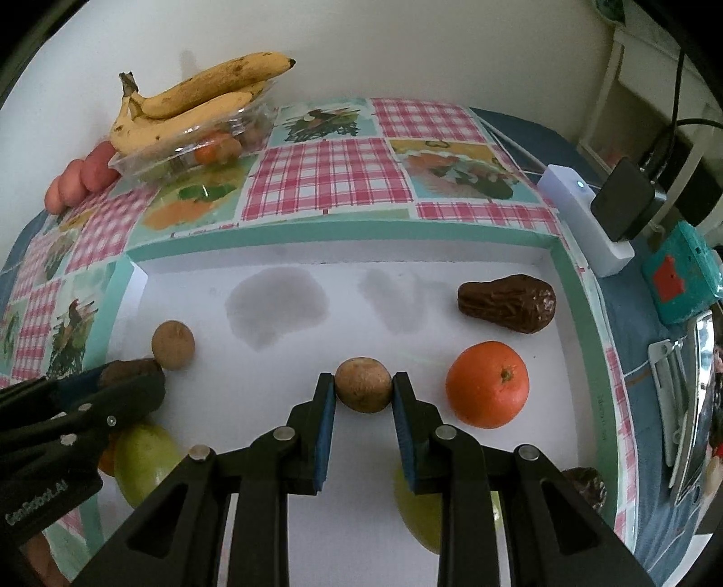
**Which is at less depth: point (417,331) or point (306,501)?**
point (306,501)

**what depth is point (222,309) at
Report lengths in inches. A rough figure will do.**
6

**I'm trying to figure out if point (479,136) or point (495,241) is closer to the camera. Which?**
point (495,241)

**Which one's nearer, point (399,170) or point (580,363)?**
point (580,363)

